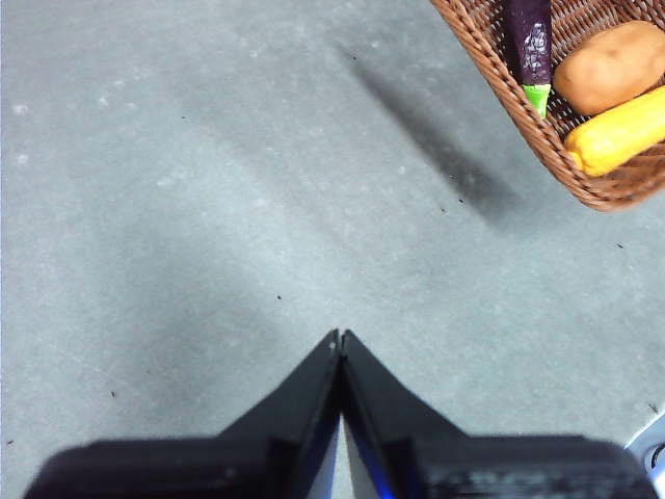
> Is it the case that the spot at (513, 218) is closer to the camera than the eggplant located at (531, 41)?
no
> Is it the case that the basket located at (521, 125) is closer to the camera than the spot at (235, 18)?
yes
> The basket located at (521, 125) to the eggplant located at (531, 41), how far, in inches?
Around 3.3 in, point to point.
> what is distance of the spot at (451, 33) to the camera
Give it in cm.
It's 64.2 cm away.
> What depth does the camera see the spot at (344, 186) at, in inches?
The depth is 19.2 in.
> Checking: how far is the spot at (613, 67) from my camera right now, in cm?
The camera is 35.3 cm from the spot at (613, 67).
